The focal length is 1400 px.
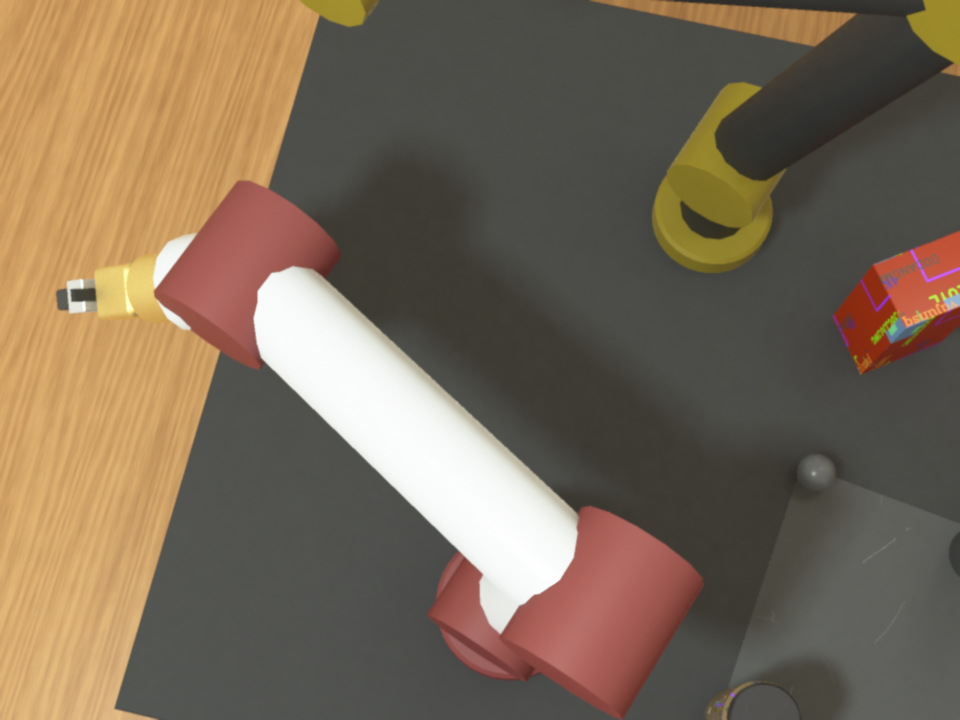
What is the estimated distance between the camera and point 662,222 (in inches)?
56.97

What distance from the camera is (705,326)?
1452 millimetres

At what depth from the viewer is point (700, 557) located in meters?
1.384

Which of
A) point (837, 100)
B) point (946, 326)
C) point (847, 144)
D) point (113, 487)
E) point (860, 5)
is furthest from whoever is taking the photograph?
point (113, 487)

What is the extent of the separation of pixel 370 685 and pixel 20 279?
1211 mm

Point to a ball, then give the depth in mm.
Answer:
(816, 472), 1371 mm

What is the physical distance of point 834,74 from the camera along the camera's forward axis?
1.066 meters

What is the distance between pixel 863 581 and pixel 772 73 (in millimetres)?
558

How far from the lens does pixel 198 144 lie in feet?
7.685

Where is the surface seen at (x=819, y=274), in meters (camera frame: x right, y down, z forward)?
(0.357, -0.090, 1.468)

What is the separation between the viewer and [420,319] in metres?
1.454

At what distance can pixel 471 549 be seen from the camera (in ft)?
3.432

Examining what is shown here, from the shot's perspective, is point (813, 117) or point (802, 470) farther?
point (802, 470)

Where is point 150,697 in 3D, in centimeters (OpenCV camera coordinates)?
(-31.7, 32.5, 134.5)

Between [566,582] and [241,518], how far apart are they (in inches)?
19.35

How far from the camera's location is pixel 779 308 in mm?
1458

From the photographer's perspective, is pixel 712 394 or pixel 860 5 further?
pixel 712 394

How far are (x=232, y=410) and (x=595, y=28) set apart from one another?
1.901 feet
